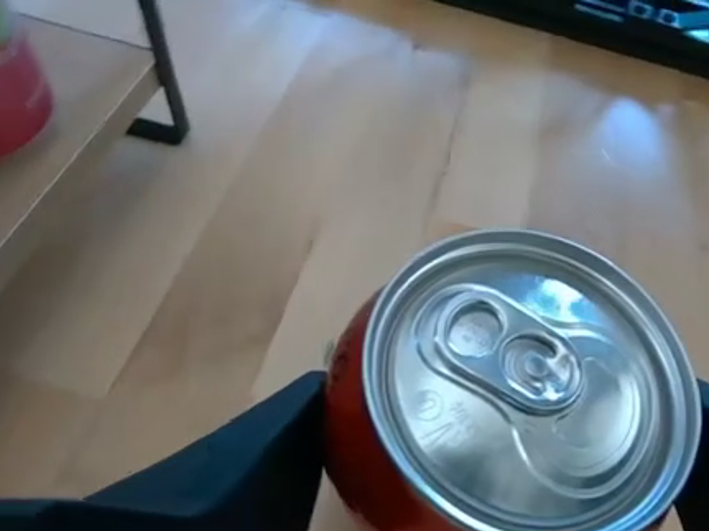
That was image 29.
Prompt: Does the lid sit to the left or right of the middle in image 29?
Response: right

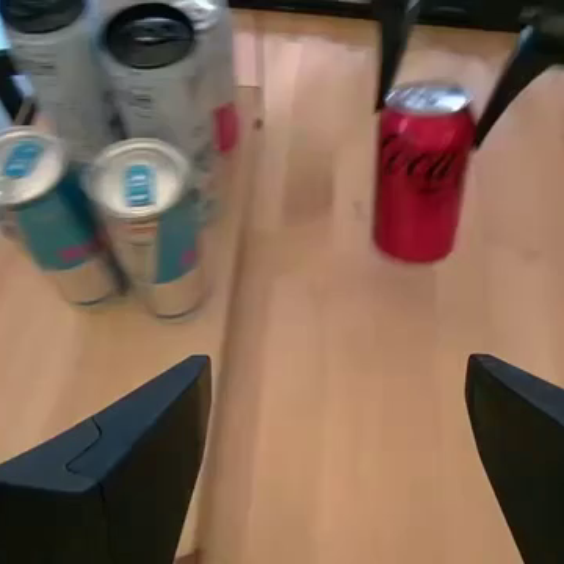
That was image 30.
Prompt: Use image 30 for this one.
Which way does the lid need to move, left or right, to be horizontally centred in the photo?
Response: right

